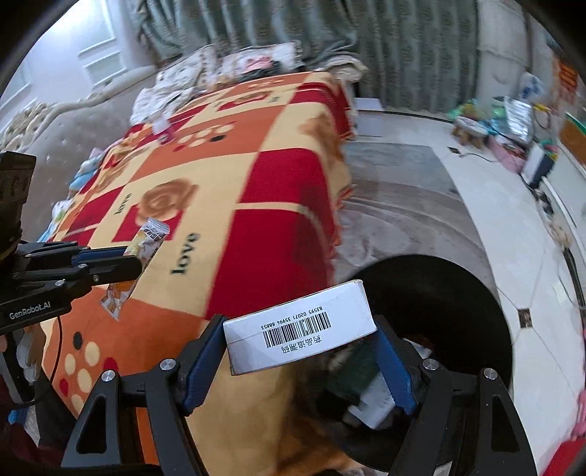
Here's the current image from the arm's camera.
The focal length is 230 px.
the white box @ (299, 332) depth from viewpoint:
98 millimeters.
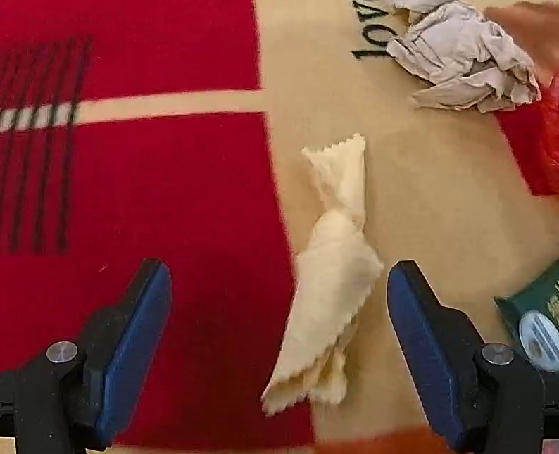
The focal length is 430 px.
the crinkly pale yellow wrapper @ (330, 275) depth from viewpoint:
127 millimeters.
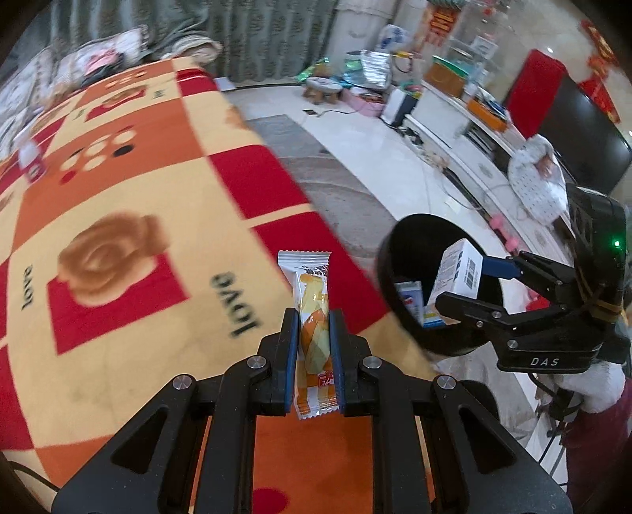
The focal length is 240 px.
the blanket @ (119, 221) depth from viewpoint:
198 millimeters.
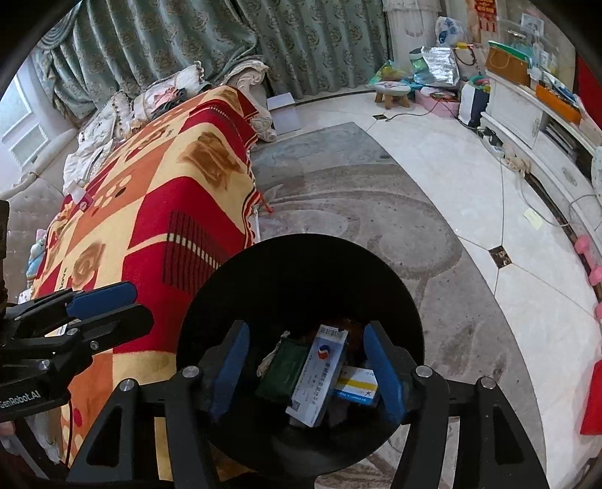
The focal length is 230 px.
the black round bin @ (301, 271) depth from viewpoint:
239 millimeters.
